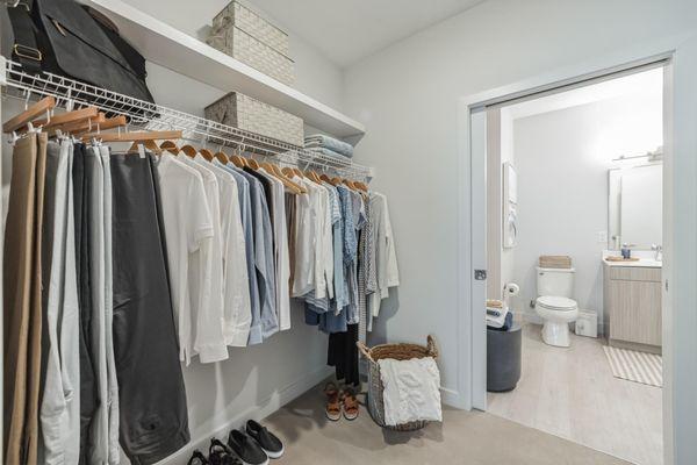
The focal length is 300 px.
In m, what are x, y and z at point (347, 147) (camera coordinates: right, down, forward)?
(0.00, -0.61, 2.17)

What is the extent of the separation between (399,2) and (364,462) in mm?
2608

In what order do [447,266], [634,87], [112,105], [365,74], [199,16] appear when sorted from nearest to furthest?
[112,105], [199,16], [447,266], [365,74], [634,87]

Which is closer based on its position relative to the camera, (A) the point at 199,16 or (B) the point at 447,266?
(A) the point at 199,16

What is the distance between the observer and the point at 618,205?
3291 millimetres

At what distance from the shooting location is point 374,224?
212 cm

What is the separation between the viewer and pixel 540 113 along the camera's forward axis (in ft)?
12.3

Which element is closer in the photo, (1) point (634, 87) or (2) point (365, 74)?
(2) point (365, 74)

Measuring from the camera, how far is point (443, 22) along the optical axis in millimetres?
2021

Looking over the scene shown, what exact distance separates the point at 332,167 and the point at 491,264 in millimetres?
1934

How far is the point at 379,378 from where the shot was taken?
1.79 m

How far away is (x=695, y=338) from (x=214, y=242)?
80.7 inches

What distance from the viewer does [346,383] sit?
2.09 m

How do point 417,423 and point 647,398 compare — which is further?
point 647,398

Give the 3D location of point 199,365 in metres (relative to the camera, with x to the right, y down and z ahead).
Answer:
(-0.78, 0.70, 1.60)

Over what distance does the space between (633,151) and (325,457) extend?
13.3ft

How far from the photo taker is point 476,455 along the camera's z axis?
159 cm

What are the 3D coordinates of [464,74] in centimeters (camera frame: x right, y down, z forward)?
(74, -101, 195)

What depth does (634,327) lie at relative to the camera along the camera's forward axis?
2889 mm

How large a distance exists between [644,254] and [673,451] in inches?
98.7

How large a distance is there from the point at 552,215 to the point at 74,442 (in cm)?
436

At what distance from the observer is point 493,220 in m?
3.02

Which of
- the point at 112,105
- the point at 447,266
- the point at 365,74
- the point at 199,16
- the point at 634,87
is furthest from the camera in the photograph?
the point at 634,87
